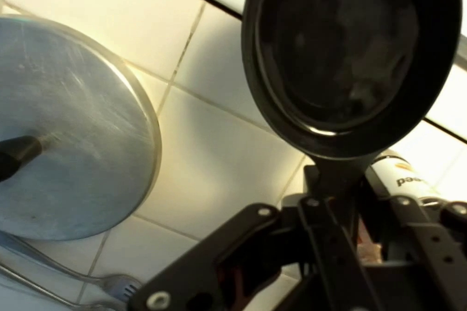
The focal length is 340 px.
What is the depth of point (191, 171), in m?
0.262
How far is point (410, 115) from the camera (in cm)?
15.5
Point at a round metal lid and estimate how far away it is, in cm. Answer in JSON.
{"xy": [87, 116], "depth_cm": 21.6}
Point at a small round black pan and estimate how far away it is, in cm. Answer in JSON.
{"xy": [351, 61], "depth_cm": 16.5}
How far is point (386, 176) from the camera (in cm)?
22.7
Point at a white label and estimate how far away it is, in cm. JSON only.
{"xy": [402, 178], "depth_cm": 21.6}
